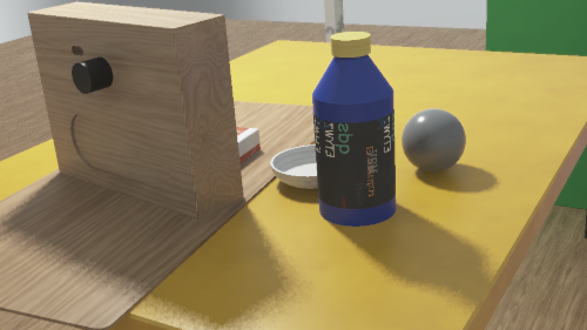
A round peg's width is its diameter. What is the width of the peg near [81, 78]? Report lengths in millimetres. 27
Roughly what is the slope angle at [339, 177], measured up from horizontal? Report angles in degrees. 90
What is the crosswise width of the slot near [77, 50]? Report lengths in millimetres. 8
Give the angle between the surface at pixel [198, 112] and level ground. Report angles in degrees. 90
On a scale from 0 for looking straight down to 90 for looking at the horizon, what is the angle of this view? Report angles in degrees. 68
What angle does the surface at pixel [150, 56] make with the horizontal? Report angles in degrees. 90
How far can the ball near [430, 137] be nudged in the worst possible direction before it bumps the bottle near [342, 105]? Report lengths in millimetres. 44
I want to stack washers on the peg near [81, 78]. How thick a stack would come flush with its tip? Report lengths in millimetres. 22
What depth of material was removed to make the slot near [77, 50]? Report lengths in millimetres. 8
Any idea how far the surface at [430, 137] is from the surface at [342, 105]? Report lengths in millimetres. 125
